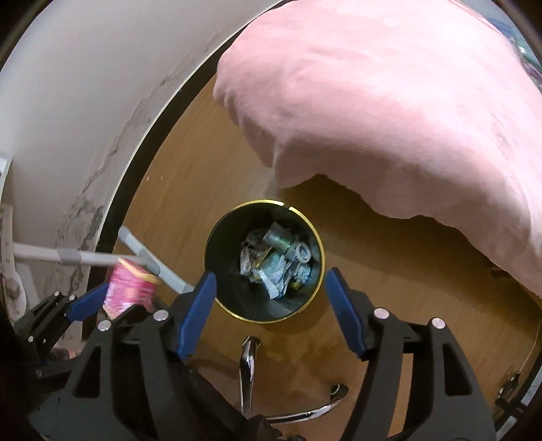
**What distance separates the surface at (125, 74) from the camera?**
Estimated at 0.48 meters.

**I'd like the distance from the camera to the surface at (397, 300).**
The surface at (397, 300) sits about 0.53 meters away.

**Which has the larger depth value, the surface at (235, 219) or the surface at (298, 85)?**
The surface at (235, 219), it's more distant.

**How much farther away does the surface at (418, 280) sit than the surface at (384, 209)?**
Just about 0.16 meters.

